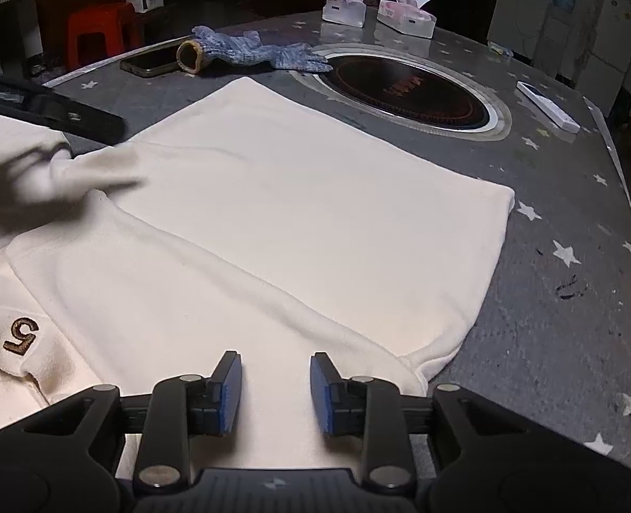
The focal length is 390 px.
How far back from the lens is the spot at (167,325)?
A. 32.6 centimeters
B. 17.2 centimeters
B
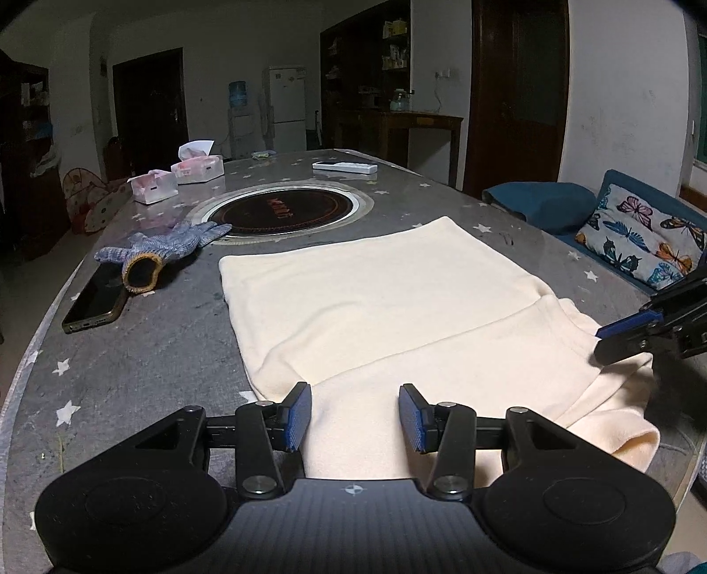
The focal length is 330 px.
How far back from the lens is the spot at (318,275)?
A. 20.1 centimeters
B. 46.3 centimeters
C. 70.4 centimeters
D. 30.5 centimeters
D
